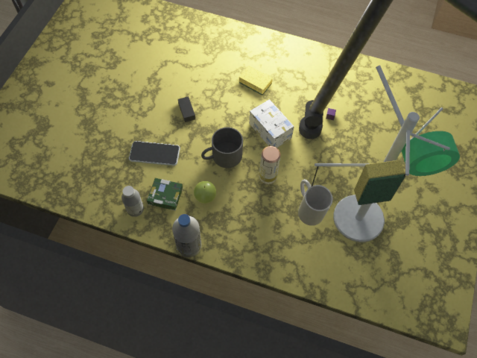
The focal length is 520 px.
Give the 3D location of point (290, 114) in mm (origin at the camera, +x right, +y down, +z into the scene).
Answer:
(165, -206, 1658)

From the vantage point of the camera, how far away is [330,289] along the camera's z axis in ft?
4.561

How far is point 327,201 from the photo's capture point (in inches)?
50.68

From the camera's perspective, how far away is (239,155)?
1.531 m

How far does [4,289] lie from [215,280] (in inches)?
34.45

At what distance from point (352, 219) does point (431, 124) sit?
1.466 feet

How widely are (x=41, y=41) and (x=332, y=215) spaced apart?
1.147 metres

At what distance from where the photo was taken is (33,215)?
7.015ft

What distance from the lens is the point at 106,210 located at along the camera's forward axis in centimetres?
148.9

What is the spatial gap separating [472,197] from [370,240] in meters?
0.349

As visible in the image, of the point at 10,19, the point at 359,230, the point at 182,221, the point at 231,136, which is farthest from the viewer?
the point at 10,19

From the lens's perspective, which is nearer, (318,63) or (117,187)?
(117,187)

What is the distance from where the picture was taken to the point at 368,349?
211.6cm

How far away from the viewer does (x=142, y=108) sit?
166.0cm

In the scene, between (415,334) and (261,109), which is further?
(261,109)

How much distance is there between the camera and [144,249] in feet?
7.559

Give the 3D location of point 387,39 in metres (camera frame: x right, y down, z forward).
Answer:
(0.834, -0.784, 2.915)

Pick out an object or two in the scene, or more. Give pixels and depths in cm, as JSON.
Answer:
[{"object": "mug", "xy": [315, 201], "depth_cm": 134.2}]
